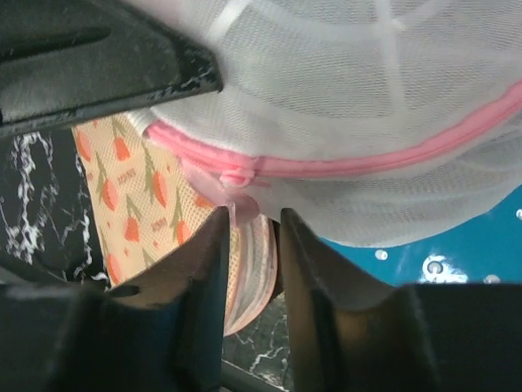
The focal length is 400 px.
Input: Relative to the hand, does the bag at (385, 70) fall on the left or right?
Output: right
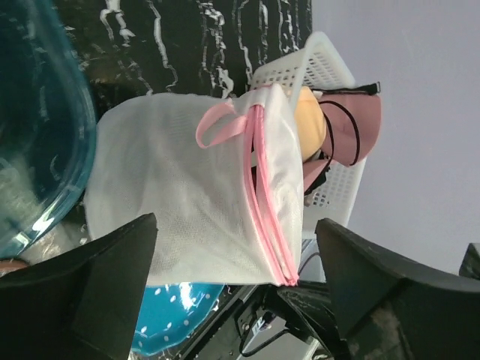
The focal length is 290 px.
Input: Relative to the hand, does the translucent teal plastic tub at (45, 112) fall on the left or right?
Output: left
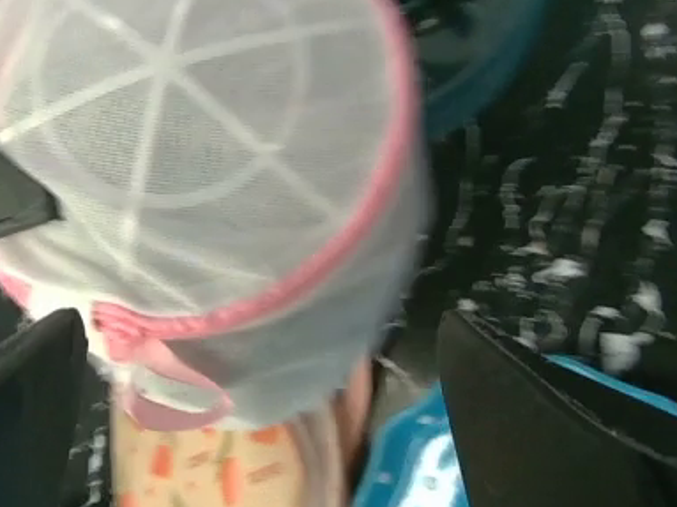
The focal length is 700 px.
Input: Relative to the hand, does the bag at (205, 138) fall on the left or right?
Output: left
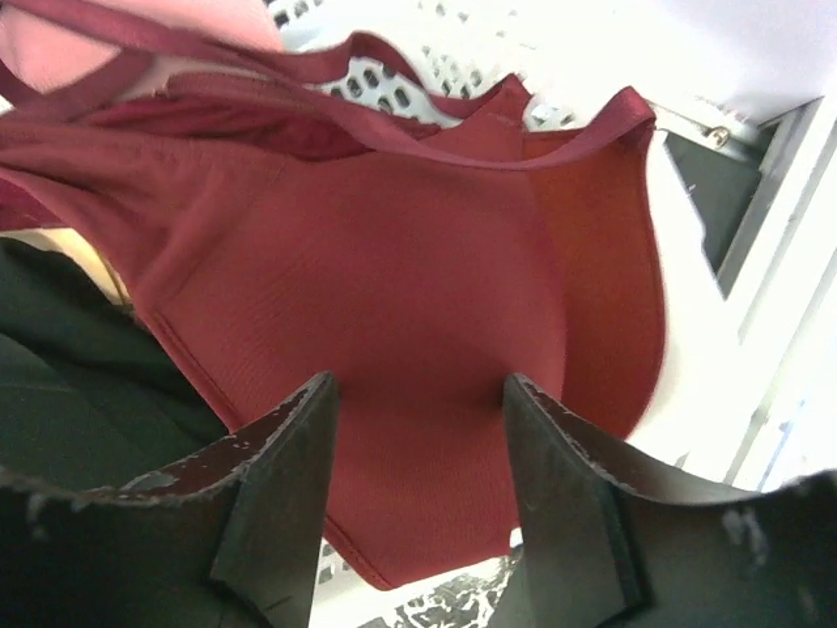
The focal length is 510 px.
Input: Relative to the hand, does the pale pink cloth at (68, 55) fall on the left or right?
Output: left
